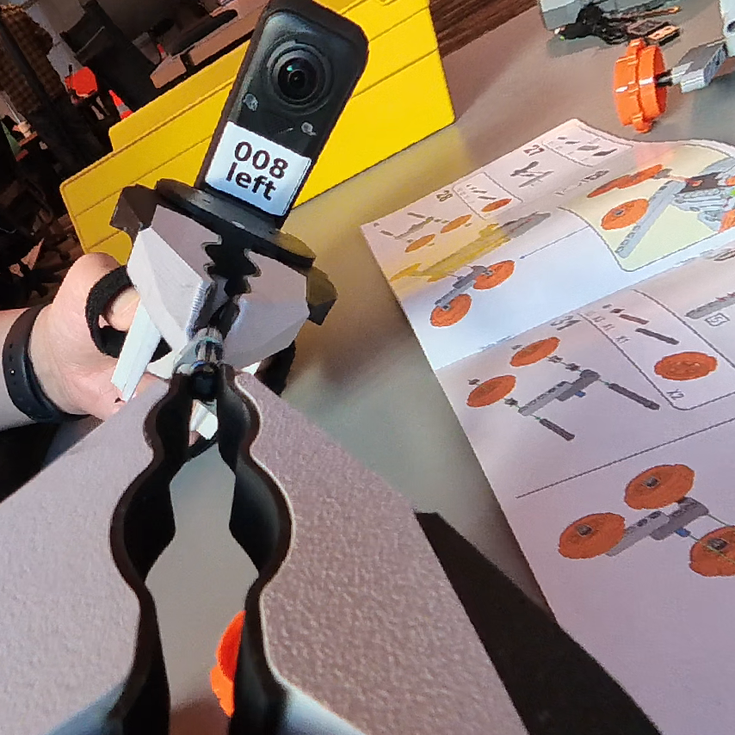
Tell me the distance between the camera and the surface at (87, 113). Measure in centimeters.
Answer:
around 319.2cm
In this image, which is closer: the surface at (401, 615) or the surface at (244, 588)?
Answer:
the surface at (401, 615)
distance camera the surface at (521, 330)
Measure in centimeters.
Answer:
around 28.0cm
